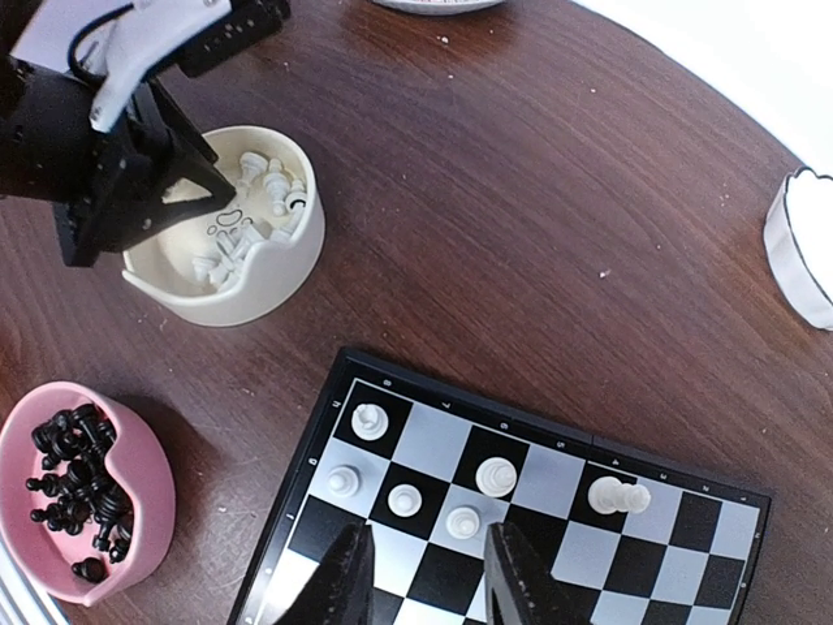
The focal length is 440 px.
<question>how far do my fingers have to go to hit the board at pixel (x=674, y=563), each way
1. right 14 cm, then up 12 cm, then forward 5 cm
2. left 14 cm, then down 12 cm, then forward 5 cm
3. right 14 cm, then down 12 cm, then forward 5 cm
4. left 14 cm, then up 12 cm, then forward 5 cm</question>
<answer>3.</answer>
<question>How much farther forward along the gripper's pointing direction is the pink bowl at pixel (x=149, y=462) than the fingertips?
1. 8 cm
2. 12 cm</question>
<answer>1.</answer>
<question>What's the left-right separation from the fingertips to the pink bowl?
1. left 15 cm
2. right 15 cm</question>
<answer>1.</answer>
